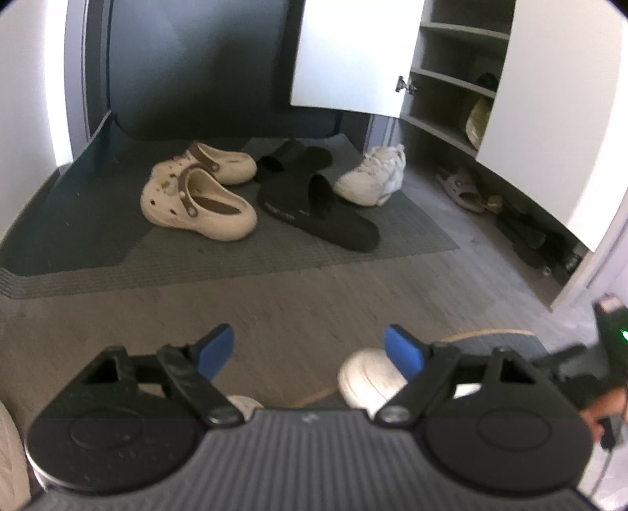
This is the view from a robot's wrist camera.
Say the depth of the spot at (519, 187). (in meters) 0.523 meters
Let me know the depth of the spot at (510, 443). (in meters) 0.043 meters
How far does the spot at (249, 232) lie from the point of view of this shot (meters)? 0.508 meters
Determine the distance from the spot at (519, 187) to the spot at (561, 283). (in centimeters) 29.7 centimeters
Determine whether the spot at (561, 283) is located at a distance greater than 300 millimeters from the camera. yes
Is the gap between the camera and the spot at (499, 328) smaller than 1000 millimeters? yes
